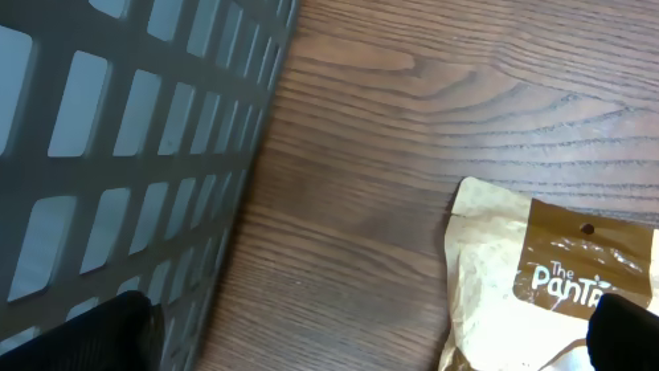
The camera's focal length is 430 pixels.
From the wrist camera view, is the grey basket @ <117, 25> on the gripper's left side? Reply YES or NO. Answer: YES
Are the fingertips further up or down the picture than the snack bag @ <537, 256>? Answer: down
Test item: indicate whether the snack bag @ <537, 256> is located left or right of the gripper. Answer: right
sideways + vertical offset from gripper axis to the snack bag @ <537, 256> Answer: right by 9.9 cm, then down by 7.9 cm
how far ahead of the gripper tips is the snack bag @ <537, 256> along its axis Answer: 12.2 cm
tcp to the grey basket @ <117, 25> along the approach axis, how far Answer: 4.9 cm
